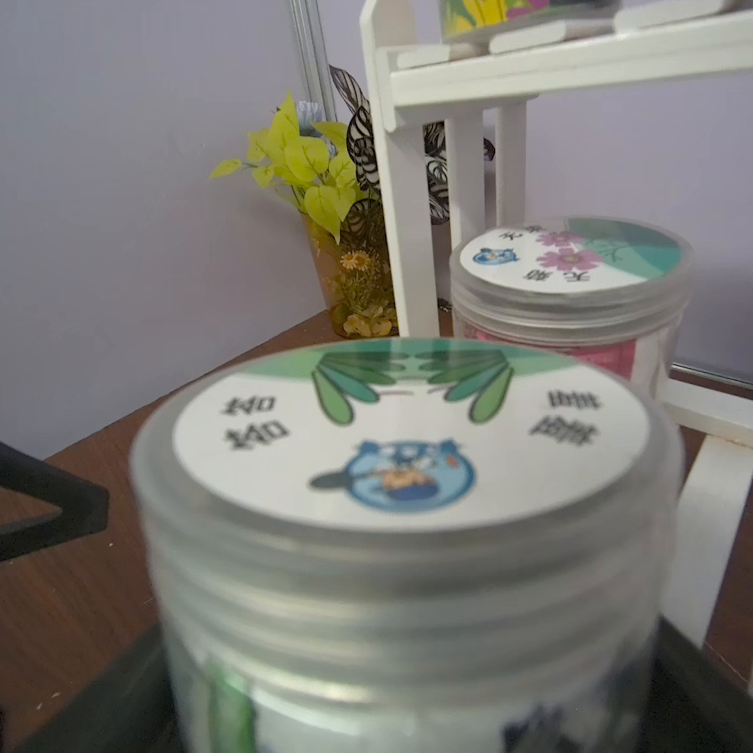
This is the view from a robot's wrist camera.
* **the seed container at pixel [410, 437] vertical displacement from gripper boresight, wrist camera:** 4.9 cm up
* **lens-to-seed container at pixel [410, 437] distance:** 6.6 cm
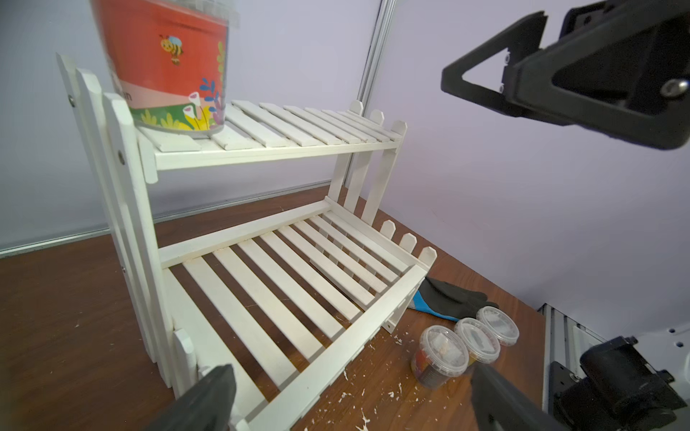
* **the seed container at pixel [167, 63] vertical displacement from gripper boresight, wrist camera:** 10.4 cm up
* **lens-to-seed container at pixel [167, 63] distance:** 11.7 cm
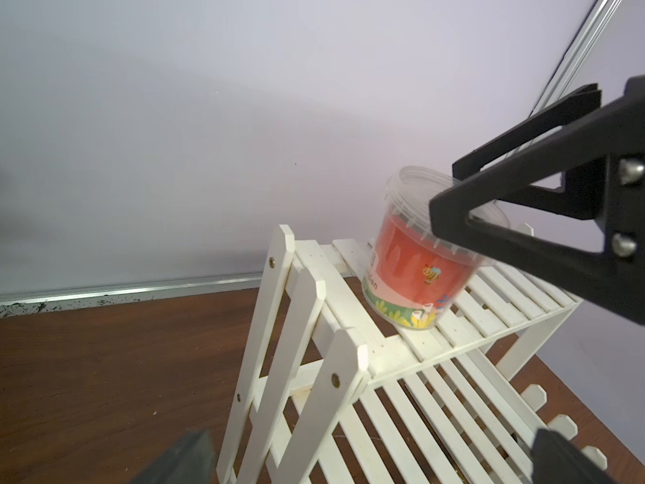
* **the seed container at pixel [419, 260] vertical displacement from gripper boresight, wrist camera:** 1.8 cm up
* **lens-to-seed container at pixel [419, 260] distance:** 15.0 cm
